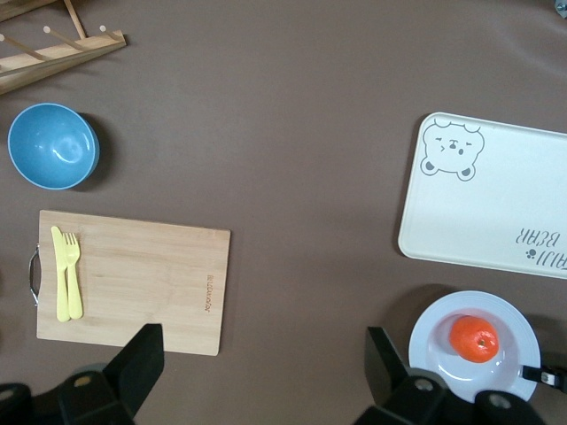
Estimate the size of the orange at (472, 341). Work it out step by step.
Physical span ≈ 8.0 cm
Edges: (461, 356), (488, 321)
Span in pixels = √((488 - 461)² + (356 - 321)²) = 44 px
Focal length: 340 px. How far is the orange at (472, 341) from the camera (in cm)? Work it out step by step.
Distance from the camera = focal length · physical span / span in pixels = 340 · 8.0 / 44 = 61.8 cm
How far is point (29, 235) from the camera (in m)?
0.60
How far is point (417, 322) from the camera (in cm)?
64.1
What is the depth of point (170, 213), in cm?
61.1
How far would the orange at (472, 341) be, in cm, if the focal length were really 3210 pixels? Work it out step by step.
Distance from the camera = focal length · physical span / span in pixels = 3210 · 8.0 / 44 = 583.6 cm
